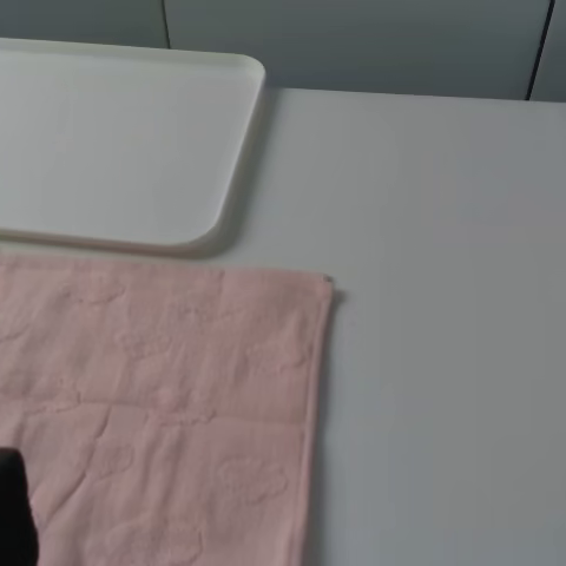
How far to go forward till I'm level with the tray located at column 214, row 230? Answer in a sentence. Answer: The gripper's remaining advance to be level with the tray located at column 214, row 230 is 38.4 centimeters.
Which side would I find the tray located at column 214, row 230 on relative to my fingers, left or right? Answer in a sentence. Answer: To grasp the tray located at column 214, row 230, the jaws have to slide left.
